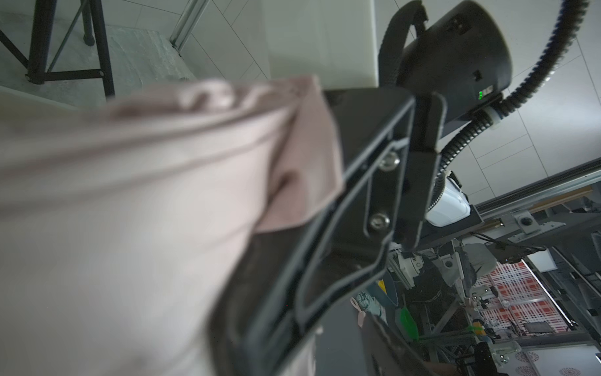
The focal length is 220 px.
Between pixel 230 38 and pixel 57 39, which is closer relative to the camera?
pixel 57 39

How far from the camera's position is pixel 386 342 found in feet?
0.260

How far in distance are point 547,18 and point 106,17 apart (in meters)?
1.034

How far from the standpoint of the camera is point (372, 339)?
92mm

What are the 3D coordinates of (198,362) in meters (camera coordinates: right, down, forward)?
(-0.023, 0.036, 0.046)

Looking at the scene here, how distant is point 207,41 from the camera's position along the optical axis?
0.729 meters

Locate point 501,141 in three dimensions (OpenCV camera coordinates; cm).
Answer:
(56.8, -12.2, 65.7)

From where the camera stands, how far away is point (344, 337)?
0.720 metres

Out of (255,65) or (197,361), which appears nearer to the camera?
(197,361)

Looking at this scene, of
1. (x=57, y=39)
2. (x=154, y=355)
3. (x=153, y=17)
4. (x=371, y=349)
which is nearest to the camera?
(x=154, y=355)

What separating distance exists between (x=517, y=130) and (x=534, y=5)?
267 mm

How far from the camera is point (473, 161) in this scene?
2.277ft

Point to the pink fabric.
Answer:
(119,212)

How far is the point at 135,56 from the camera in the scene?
0.556m

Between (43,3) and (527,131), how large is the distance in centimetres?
102.6

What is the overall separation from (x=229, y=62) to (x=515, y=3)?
2.494 feet

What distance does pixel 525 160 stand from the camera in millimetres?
658

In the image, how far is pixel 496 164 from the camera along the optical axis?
682 mm
